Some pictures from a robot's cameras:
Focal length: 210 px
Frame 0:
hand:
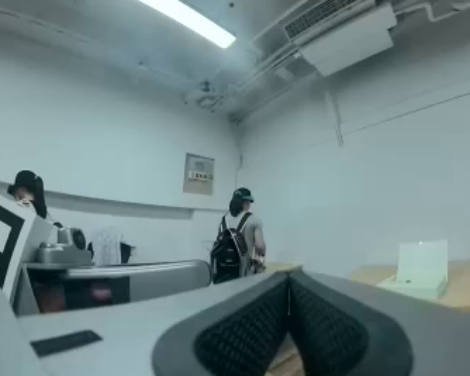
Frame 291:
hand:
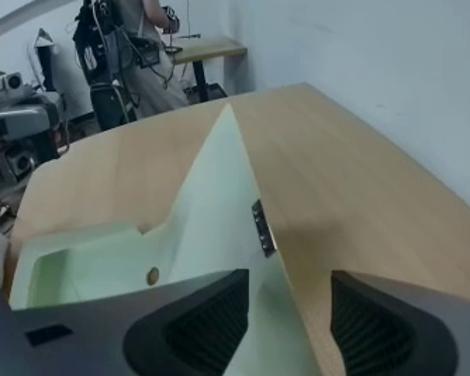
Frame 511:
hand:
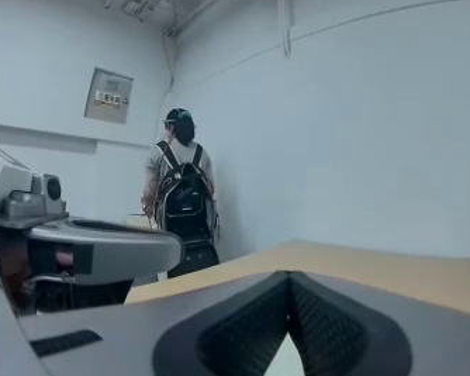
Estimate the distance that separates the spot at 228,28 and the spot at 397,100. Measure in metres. 1.81 m
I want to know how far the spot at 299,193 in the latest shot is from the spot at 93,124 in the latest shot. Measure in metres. 2.20 m
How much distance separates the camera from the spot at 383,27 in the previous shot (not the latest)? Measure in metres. 0.37 m
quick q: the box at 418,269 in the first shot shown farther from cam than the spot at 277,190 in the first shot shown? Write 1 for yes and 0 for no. 0
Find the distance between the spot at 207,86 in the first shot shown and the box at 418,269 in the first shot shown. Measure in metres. 2.77 m
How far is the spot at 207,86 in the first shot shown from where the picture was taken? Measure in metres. 2.51 m
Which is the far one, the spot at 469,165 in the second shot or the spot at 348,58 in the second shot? the spot at 348,58 in the second shot
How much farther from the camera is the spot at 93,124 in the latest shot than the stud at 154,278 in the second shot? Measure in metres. 1.79 m
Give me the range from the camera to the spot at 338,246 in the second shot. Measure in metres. 0.33 m
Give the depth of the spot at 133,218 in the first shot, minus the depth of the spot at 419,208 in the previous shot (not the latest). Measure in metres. 2.25 m
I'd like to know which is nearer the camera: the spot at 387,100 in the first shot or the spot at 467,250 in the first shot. the spot at 467,250 in the first shot
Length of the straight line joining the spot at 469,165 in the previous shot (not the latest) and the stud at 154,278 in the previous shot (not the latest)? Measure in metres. 0.67 m
